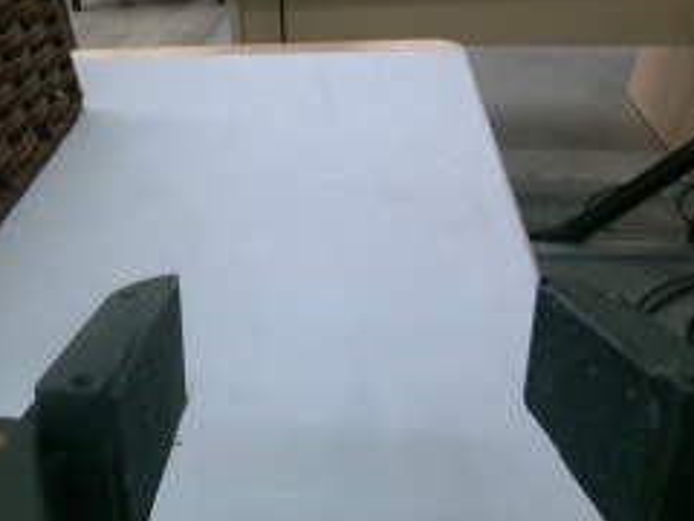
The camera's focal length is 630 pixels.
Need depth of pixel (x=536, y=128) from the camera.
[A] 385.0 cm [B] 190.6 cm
[B]
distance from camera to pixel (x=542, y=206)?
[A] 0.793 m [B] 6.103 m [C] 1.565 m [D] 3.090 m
[C]
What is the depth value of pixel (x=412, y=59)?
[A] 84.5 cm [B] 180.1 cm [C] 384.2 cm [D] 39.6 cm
[D]
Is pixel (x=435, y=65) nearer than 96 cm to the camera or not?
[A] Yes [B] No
[A]
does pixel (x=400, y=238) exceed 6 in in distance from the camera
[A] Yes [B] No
[A]
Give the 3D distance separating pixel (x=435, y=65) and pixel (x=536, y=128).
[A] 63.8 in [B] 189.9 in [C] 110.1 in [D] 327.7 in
[A]
